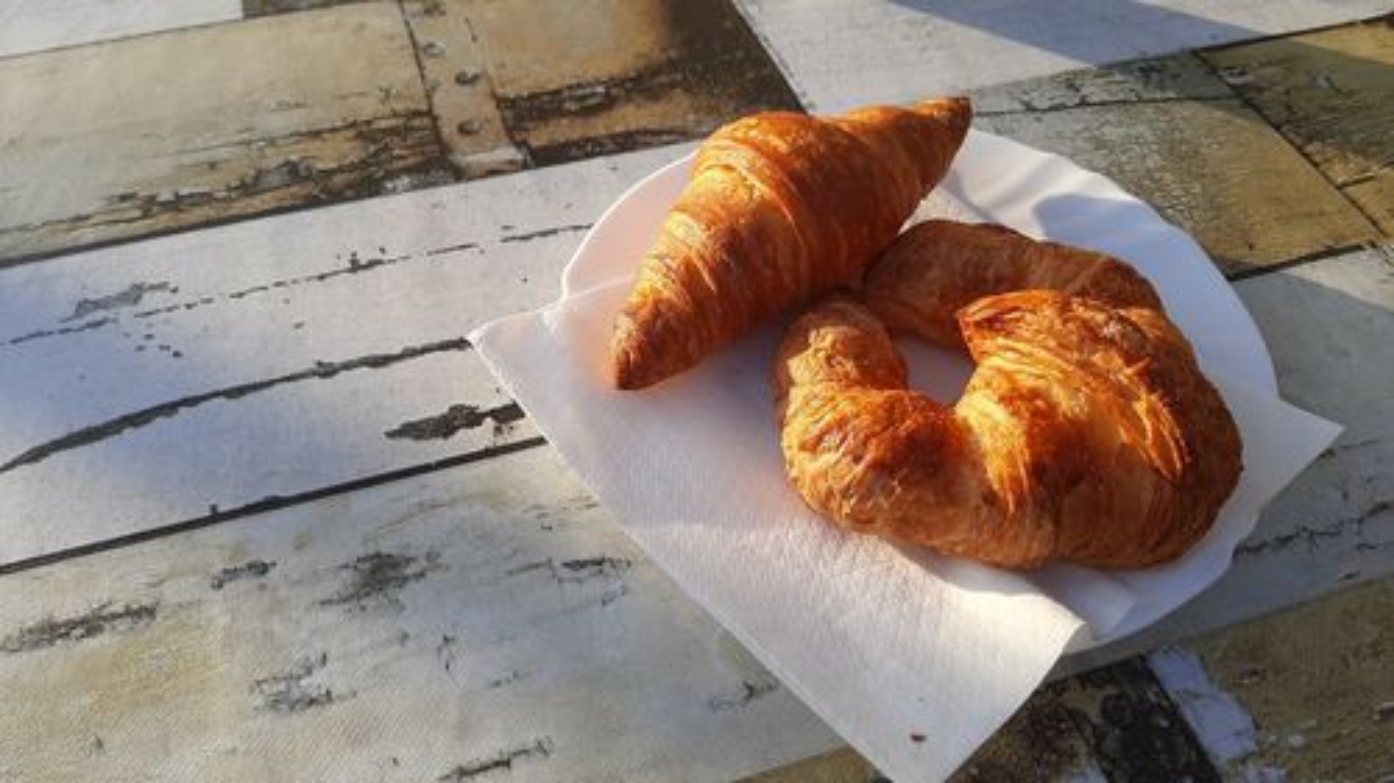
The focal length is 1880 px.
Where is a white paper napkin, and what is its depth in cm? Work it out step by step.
Pixel: (848, 586)
Opposite edges: (480, 352), (1216, 578)
Apparent size = sqrt((1216 - 480)^2 + (578 - 352)^2) = 770 px
Physical size ≈ 24.4 cm
Depth = focal length * physical size / apparent size = 1880 * 24.4 / 770 = 59.6 cm
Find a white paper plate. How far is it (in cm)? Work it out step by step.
Pixel: (1038, 215)
Opposite edges: (681, 160), (1272, 394)
Apparent size = sqrt((1272 - 681)^2 + (394 - 160)^2) = 636 px
Physical size ≈ 23.4 cm
Depth = focal length * physical size / apparent size = 1880 * 23.4 / 636 = 69.2 cm
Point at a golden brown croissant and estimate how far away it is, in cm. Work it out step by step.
Pixel: (1016, 436)
Opposite edges: (782, 413), (1239, 452)
Apparent size = sqrt((1239 - 782)^2 + (452 - 413)^2) = 459 px
Physical size ≈ 14.4 cm
Depth = focal length * physical size / apparent size = 1880 * 14.4 / 459 = 59.0 cm
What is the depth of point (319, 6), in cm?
89.4
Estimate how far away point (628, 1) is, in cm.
89.3
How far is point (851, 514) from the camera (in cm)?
59.1
